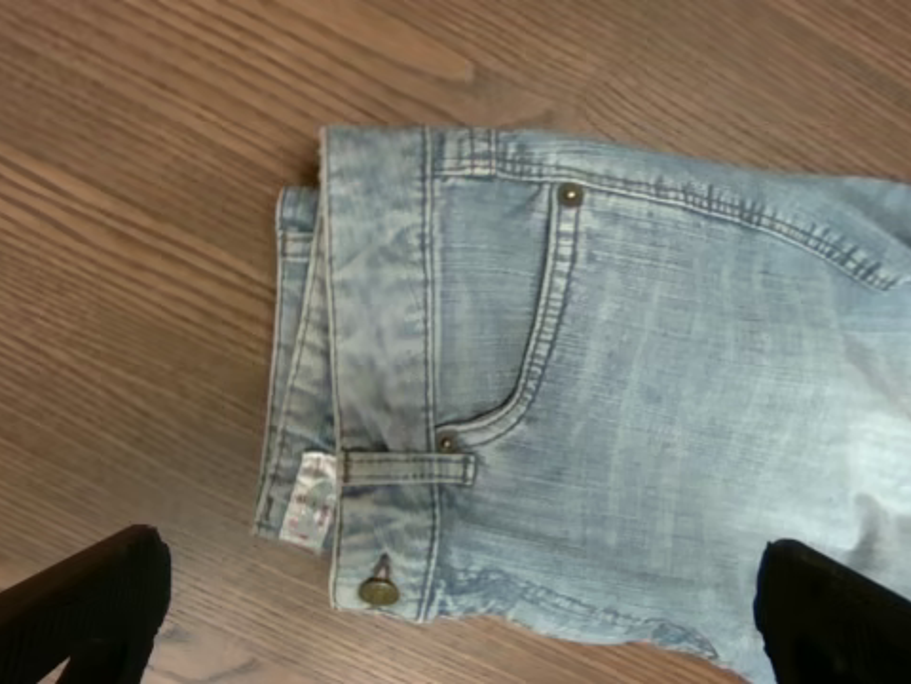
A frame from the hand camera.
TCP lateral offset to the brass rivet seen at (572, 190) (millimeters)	right: 46
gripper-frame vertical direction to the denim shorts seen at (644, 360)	down
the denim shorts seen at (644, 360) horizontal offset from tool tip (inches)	right: 3
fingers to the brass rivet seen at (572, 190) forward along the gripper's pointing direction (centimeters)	20
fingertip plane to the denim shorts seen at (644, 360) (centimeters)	18
